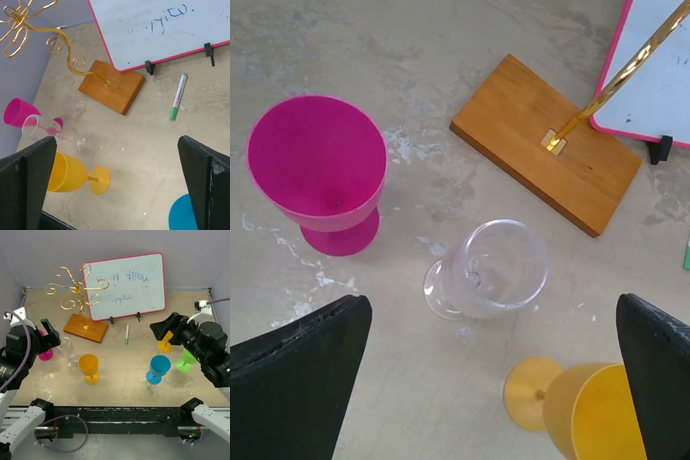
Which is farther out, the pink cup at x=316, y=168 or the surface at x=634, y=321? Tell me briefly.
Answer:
I'd go with the pink cup at x=316, y=168.
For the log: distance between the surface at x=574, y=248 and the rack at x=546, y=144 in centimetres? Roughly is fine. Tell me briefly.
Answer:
Close to 13 centimeters.
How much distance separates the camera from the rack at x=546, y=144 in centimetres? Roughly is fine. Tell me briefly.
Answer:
Roughly 47 centimeters.
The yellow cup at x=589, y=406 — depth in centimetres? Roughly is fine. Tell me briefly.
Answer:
Maybe 34 centimeters.
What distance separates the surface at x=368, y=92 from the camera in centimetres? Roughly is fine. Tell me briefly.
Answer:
Around 47 centimeters.
